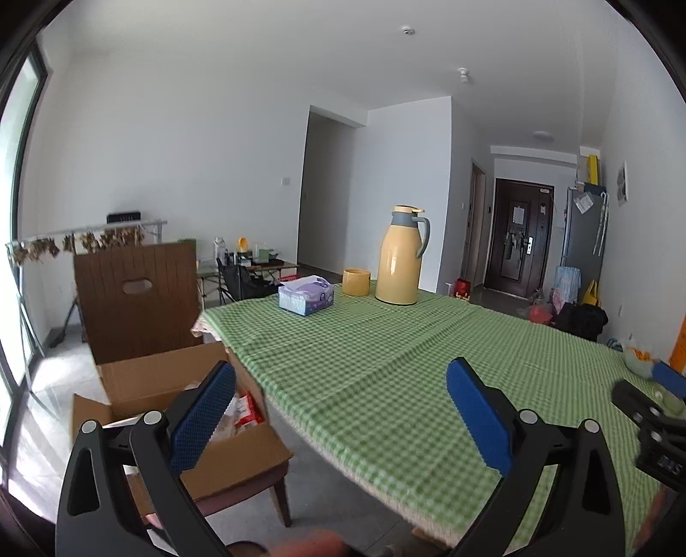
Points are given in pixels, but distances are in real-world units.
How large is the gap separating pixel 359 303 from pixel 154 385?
614 millimetres

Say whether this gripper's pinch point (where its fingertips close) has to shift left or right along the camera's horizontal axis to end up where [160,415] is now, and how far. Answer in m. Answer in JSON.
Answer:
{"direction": "left", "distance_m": 0.061}

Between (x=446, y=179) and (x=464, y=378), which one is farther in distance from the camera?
(x=446, y=179)

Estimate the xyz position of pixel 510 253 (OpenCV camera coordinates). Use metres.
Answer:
(3.260, -0.658, 4.264)

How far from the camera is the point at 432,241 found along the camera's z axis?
305.1cm

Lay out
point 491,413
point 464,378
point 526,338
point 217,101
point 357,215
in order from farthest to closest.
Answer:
point 357,215 → point 217,101 → point 526,338 → point 464,378 → point 491,413

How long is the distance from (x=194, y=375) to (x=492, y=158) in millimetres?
5452

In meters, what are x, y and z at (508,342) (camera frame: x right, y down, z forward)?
(0.442, 0.144, 0.579)

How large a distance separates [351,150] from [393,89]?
128.3 centimetres

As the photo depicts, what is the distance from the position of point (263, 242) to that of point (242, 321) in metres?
2.40

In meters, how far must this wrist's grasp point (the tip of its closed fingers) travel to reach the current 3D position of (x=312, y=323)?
0.52

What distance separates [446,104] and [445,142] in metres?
0.55

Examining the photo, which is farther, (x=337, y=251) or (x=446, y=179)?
(x=337, y=251)

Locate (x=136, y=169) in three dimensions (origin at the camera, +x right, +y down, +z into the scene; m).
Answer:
(-1.833, -1.068, 1.687)

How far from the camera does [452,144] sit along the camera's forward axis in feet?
8.75

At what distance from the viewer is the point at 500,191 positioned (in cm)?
418.8

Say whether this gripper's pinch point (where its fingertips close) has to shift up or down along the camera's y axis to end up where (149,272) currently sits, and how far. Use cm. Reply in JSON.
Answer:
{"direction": "up", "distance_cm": 7.8}

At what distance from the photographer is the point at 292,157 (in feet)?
9.30

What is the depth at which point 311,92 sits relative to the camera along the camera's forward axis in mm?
2698

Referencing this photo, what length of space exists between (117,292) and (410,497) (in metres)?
0.79

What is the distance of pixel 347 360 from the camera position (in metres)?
0.49

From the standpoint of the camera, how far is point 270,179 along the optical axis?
2713 millimetres

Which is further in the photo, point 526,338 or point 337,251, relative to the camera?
point 337,251

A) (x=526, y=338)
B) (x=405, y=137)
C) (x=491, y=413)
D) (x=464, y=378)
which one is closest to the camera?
(x=491, y=413)

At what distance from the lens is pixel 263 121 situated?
2.44 meters

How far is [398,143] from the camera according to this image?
3134 mm

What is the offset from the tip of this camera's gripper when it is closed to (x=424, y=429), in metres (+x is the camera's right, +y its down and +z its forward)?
(0.115, 0.159, 0.179)
